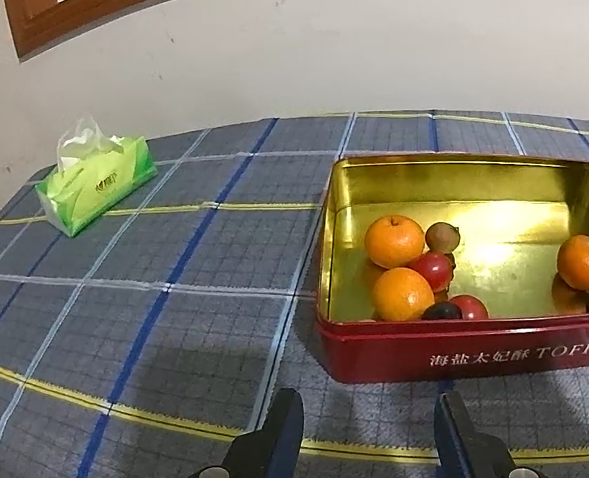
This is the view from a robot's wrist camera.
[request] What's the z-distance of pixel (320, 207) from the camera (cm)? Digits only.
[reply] 36.9
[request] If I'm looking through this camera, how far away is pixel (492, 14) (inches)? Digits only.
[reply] 20.6
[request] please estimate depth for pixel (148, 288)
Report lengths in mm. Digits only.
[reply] 322
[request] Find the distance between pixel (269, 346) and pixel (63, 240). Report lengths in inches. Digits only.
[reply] 12.4
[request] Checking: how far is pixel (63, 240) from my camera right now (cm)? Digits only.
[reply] 42.2
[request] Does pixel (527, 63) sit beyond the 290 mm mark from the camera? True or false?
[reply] true
